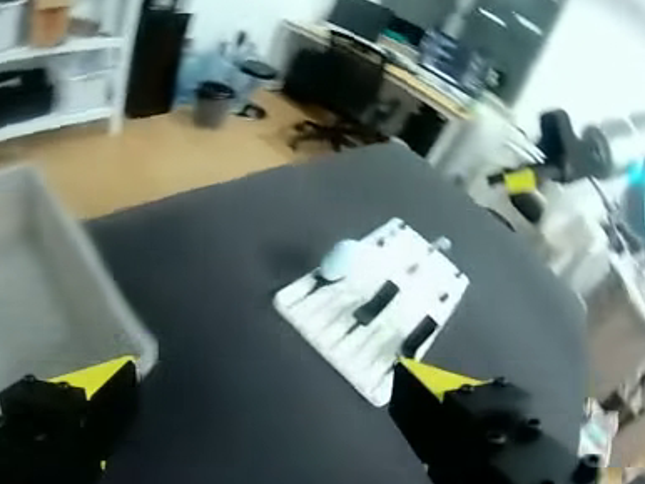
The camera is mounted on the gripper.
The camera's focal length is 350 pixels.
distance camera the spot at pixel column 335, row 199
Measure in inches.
21.5 in from the camera.
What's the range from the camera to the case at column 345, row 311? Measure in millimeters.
The camera is 371 mm from the case at column 345, row 311.
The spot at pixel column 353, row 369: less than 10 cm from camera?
no
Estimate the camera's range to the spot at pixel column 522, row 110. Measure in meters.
2.393 m.
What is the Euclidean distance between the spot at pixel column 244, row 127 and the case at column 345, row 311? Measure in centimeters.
It's about 218.8 cm.
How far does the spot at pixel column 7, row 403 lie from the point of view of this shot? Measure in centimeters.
About 5.6 cm from the camera.
